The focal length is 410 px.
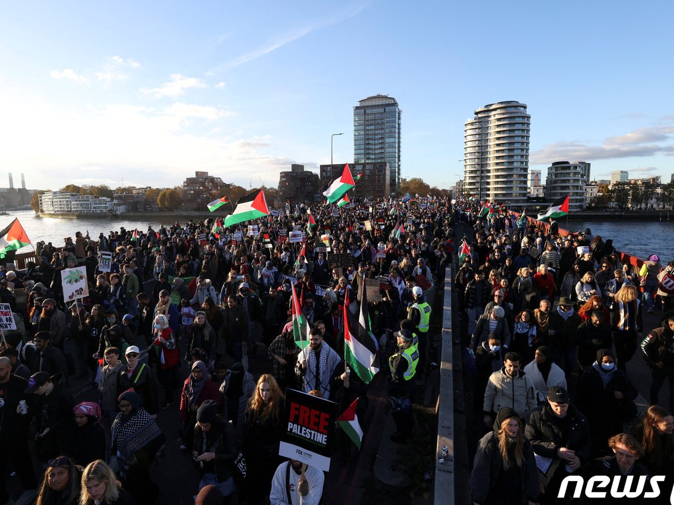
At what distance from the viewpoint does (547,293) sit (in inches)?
393

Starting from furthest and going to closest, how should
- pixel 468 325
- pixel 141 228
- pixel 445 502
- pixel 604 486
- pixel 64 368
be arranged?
pixel 141 228 → pixel 468 325 → pixel 64 368 → pixel 445 502 → pixel 604 486

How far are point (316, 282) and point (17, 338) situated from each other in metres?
7.59

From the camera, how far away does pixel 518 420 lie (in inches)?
148

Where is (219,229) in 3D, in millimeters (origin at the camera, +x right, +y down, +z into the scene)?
(-6118, -1203, 20987)

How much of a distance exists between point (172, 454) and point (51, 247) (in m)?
13.3

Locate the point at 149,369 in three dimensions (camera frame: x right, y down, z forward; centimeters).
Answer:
(-254, 159, 544)

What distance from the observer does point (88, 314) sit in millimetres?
8119

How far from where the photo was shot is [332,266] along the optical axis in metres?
12.3

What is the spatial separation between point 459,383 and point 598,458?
426cm

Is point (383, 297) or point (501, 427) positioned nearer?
point (501, 427)

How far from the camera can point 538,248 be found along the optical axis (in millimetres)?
14565

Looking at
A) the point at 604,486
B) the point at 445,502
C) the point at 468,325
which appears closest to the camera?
the point at 604,486

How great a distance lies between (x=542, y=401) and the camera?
5.38m

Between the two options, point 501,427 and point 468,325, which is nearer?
point 501,427

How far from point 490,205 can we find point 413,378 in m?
32.4

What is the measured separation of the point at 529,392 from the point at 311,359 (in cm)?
275

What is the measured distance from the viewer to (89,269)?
14.5 meters

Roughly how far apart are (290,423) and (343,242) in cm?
1261

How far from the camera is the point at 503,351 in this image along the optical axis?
6.63 m

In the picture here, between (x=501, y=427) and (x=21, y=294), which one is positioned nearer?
(x=501, y=427)

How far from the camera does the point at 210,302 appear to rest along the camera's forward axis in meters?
7.81

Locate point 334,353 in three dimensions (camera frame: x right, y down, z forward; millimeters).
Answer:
(-47, 1389, 5643)
